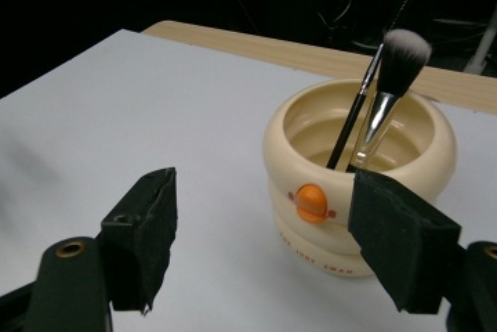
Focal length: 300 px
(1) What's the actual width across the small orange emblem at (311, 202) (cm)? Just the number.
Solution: 1.5
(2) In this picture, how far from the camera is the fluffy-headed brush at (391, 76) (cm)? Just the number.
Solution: 16.6
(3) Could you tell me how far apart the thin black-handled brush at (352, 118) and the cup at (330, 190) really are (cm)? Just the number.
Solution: 7.0
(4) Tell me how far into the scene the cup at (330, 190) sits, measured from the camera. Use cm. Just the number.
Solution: 14.3
